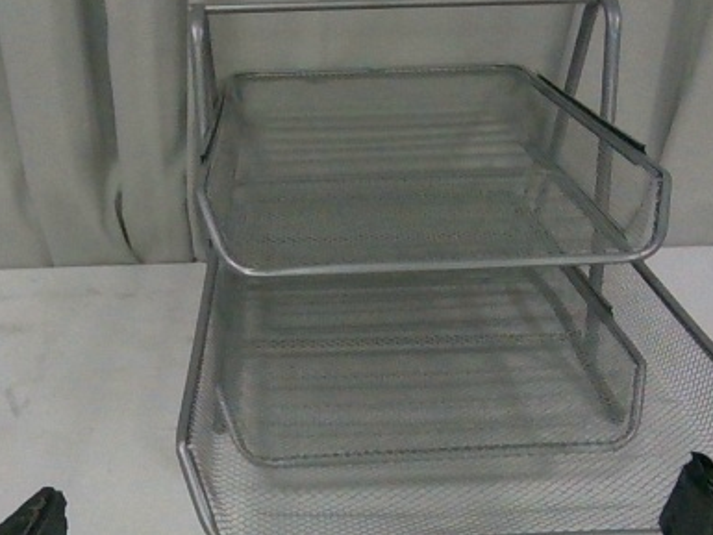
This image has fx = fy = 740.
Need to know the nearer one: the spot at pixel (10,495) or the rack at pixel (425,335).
Looks like the spot at pixel (10,495).
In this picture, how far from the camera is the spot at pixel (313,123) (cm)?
I'd say 68.4 centimetres.
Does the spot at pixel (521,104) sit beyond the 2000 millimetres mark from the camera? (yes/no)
No
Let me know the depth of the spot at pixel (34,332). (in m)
Its depth is about 0.617 metres.
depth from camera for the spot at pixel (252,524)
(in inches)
Depth: 11.7 inches.
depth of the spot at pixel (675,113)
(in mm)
I'd say 686 millimetres.
